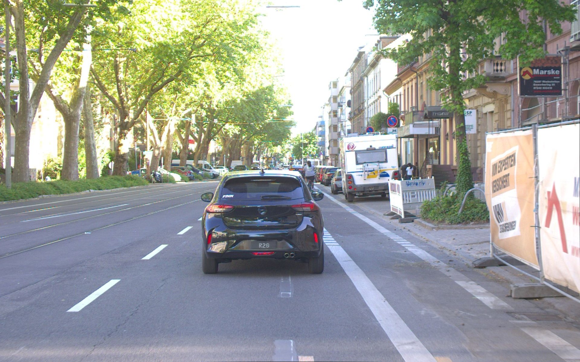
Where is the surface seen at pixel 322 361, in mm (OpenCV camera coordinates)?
(273, 1457, 8238)

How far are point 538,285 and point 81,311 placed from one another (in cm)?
593

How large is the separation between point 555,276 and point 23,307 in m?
5.99

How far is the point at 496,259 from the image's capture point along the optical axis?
15.5 m

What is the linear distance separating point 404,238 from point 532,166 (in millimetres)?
9059

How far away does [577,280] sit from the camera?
35.4 feet

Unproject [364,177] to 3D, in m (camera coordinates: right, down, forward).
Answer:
(3.25, 0.02, 43.75)

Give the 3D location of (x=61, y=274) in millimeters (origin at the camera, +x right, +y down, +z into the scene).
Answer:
(-3210, 1371, 14650)

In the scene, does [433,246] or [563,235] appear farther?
[433,246]

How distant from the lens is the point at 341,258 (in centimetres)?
1682

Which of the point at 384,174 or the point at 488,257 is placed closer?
the point at 488,257

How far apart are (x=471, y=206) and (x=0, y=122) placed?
194 feet

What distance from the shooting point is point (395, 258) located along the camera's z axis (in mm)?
17159

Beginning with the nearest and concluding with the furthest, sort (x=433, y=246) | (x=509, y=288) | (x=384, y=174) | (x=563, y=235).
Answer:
1. (x=563, y=235)
2. (x=509, y=288)
3. (x=433, y=246)
4. (x=384, y=174)

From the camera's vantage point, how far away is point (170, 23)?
68.9m

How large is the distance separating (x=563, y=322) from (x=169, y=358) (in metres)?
4.50

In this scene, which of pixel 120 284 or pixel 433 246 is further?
pixel 433 246

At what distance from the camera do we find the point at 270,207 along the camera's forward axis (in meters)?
13.6

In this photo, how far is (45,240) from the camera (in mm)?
21362

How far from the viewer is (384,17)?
26678mm

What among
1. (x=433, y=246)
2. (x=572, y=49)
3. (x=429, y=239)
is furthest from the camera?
(x=572, y=49)

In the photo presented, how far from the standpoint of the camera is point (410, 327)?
991cm

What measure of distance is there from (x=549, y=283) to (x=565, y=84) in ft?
56.5
